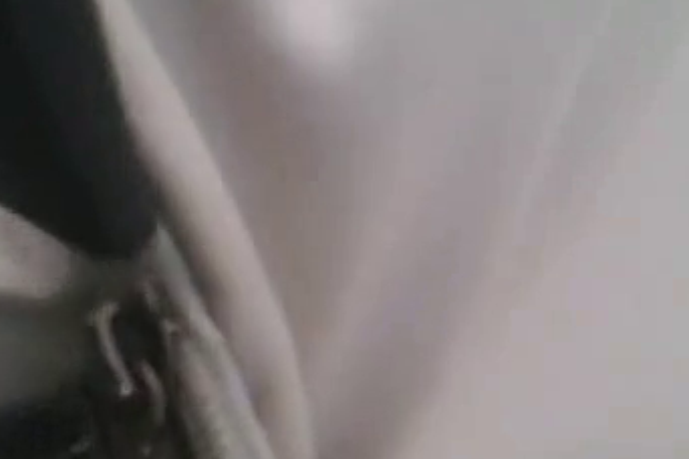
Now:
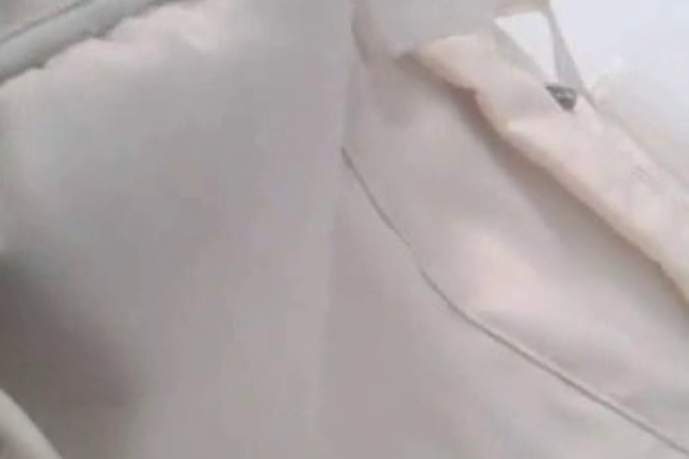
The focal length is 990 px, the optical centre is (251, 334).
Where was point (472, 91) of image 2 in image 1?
out of view
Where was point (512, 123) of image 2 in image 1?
out of view
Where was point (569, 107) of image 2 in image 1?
out of view
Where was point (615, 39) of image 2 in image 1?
out of view
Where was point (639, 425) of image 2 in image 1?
out of view
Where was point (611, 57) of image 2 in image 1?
out of view
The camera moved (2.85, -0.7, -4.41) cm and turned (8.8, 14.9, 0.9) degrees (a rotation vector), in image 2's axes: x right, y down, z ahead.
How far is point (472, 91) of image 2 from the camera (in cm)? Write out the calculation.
Match in image 1: out of view, so can't triangulate
Depth by eye ≈ 33.3 cm
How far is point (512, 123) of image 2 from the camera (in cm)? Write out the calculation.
Match in image 1: out of view, so can't triangulate
Depth by eye ≈ 33.3 cm
